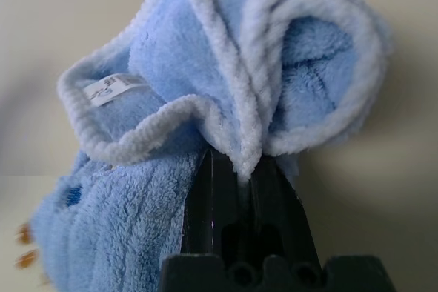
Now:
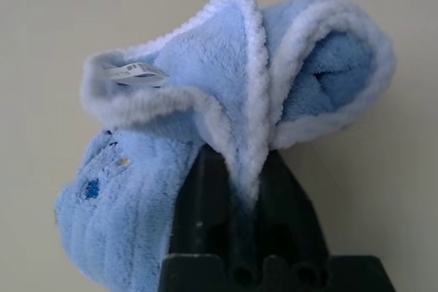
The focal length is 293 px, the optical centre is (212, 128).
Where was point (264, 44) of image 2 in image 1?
moved
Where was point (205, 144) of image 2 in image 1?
moved
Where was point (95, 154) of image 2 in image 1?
moved
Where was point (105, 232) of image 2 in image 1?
moved
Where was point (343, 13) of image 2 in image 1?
moved
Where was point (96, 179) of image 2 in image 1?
moved
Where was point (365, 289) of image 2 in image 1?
on the gripper
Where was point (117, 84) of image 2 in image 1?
moved
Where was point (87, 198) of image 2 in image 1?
moved
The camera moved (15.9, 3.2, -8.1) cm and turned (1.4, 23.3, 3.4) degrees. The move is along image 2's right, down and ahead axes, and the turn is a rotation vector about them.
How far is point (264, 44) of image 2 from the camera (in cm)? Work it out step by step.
Match in image 1: it moved, so can't triangulate
Estimated depth ≈ 9.9 cm
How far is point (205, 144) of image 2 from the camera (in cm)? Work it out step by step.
Match in image 1: it moved, so can't triangulate
Estimated depth ≈ 10.9 cm
